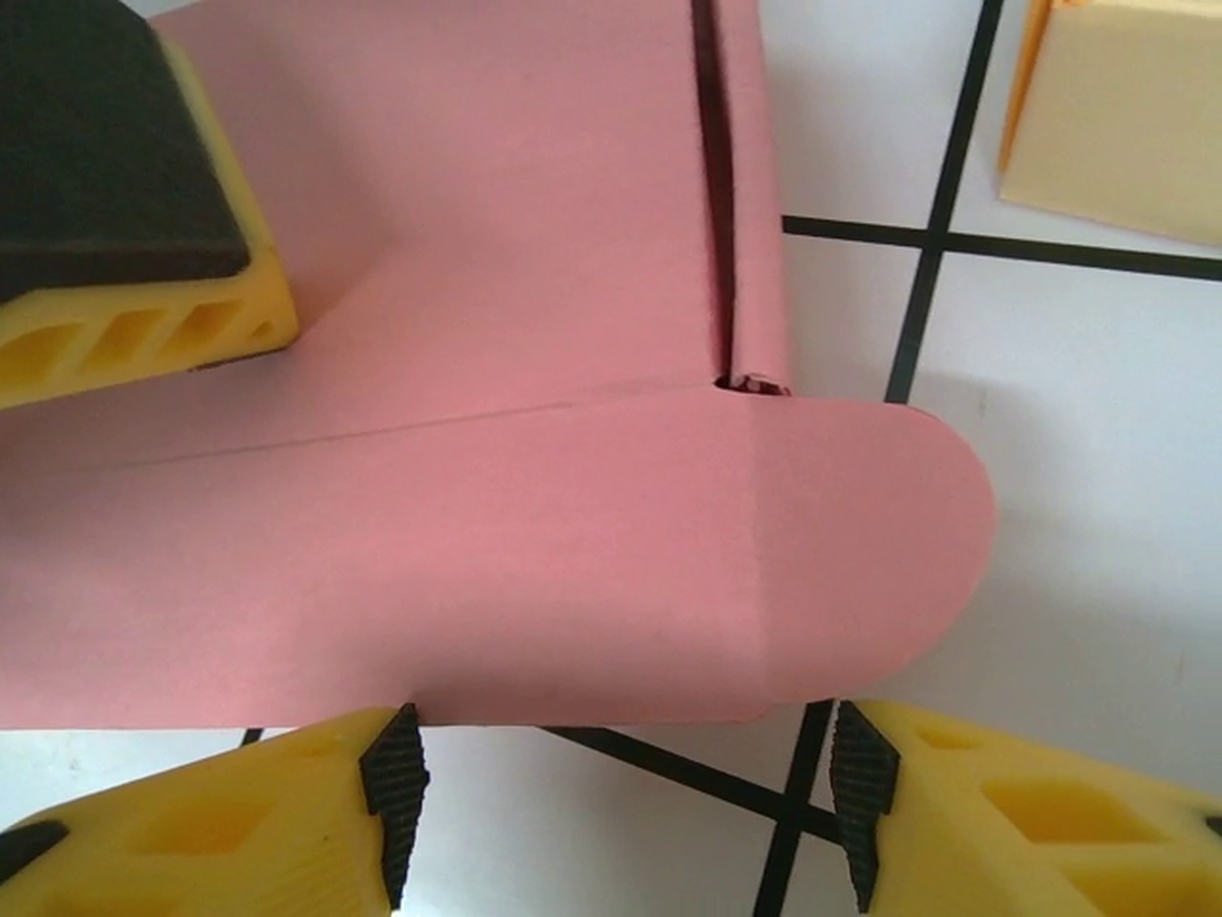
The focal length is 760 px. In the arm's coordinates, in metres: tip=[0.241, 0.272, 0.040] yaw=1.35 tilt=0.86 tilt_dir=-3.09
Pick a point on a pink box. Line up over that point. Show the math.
Pink box: at (489, 505)
Spot straight below the gripper: (684, 745)
Offset right in the image ~ -0.017 m
Offset up in the image ~ 0.031 m
Image right, in the arm's axes = (cos(yaw), sin(yaw)) = (cos(1.35), sin(1.35)) = (0.219, 0.976)
Image up, in the arm's axes = (-sin(yaw), cos(yaw)) = (-0.976, 0.219)
Move = offset right * image right + offset up * image up = -0.017 * (0.219, 0.976) + 0.031 * (-0.976, 0.219) = (-0.034, -0.010) m
Goal = tip + move = (0.241, 0.272) + (-0.034, -0.010) = (0.207, 0.262) m
Length of the move = sqrt((-0.034)**2 + (-0.010)**2) = 0.035 m
Lined up before the move (within 0.02 m)? 0.035 >= 0.02, so no
